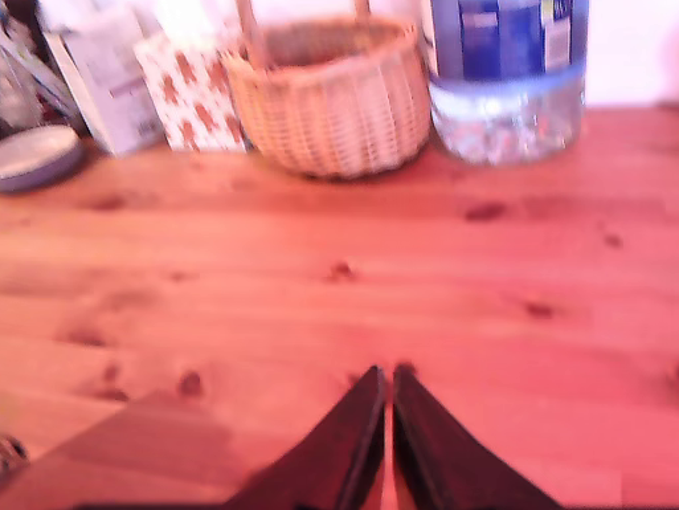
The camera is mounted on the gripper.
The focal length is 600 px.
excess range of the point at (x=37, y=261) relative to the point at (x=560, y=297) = 182 millimetres
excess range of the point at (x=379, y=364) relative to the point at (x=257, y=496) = 326 millimetres
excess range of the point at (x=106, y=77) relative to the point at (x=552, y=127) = 168 millimetres
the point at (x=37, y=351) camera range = 492 millimetres
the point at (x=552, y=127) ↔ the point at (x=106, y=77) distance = 519 millimetres
